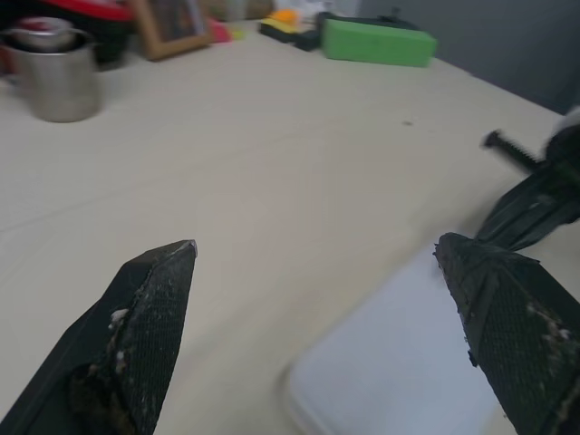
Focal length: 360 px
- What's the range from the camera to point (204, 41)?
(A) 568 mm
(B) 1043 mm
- (A) 568 mm
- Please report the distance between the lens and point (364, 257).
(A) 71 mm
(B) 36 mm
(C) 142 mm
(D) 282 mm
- (D) 282 mm
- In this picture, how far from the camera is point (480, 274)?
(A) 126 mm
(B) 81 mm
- (B) 81 mm
